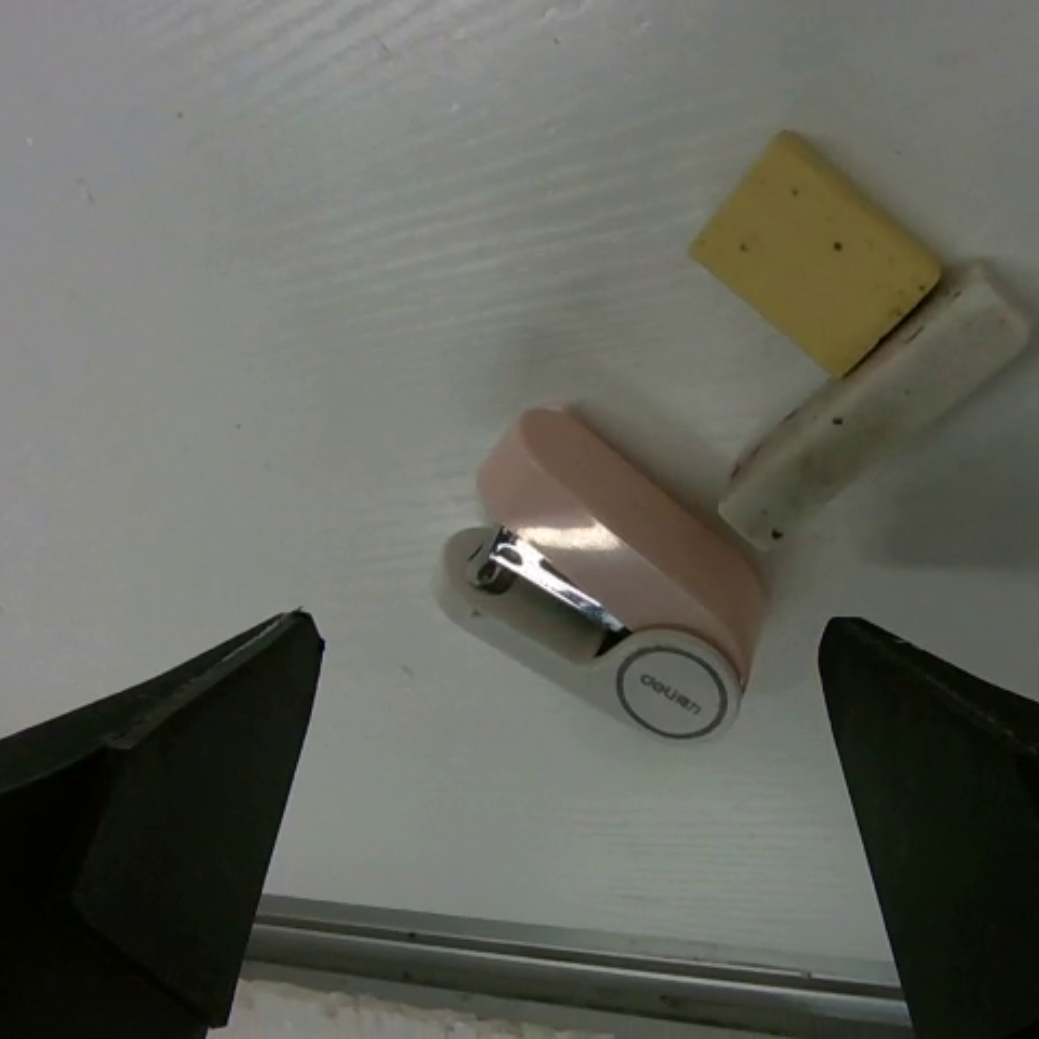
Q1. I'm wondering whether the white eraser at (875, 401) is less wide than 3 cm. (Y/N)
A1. Y

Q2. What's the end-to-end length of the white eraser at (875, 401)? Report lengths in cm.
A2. Estimated 5.4 cm.

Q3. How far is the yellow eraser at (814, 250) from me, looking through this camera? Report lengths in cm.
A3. Somewhere near 12.7 cm.

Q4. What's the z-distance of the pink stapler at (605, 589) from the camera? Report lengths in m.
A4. The pink stapler at (605, 589) sits about 0.154 m away.

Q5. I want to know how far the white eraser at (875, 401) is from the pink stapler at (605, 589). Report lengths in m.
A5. My estimate is 0.056 m.

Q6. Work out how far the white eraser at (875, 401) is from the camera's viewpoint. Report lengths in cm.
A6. 12.8 cm, roughly.

